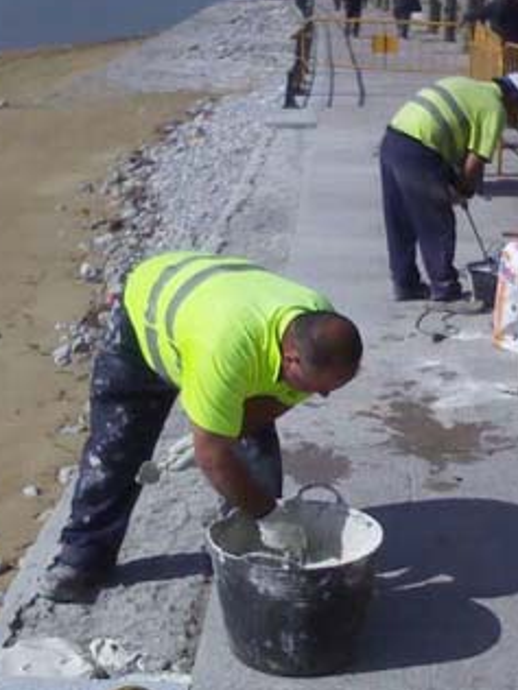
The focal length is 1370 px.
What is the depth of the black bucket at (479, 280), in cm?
876.6
